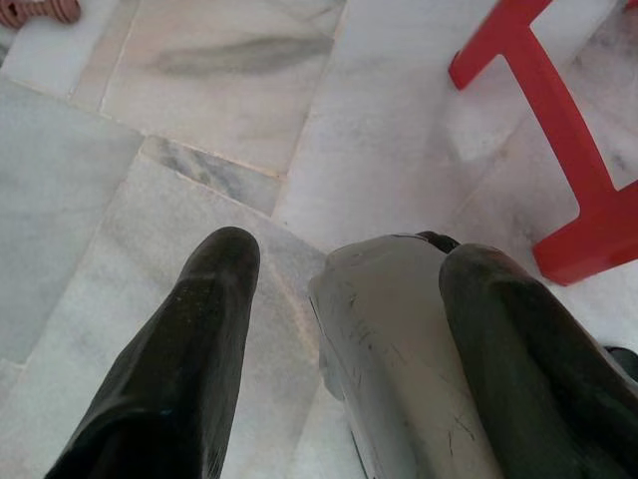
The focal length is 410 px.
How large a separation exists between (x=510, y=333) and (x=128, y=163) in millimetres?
564

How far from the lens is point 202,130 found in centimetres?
54.8

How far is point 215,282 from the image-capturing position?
0.071m

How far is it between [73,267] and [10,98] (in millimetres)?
262

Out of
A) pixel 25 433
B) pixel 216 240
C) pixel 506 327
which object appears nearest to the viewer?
pixel 506 327

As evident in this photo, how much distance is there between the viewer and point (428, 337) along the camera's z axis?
0.324ft

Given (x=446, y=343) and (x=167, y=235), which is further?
(x=167, y=235)

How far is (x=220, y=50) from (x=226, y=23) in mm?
46

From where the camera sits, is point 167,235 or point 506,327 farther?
point 167,235

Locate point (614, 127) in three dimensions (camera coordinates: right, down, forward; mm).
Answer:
(408, -153, 554)

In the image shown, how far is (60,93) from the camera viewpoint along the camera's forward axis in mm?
558

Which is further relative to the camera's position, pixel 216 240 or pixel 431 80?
pixel 431 80

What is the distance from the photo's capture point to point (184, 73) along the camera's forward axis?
0.568 m

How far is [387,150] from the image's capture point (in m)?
0.541

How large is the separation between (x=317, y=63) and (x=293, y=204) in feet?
0.694

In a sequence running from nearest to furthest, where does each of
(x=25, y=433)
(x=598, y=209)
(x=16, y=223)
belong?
(x=598, y=209)
(x=25, y=433)
(x=16, y=223)

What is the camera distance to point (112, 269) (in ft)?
1.664

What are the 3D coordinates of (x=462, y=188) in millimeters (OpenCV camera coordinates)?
(187, -65, 531)

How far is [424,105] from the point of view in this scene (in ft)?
1.829

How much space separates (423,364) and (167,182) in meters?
0.506

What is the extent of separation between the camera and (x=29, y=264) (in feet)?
1.660

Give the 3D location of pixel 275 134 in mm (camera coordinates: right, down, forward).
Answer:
(-61, -140, 546)

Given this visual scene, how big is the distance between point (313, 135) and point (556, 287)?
370mm
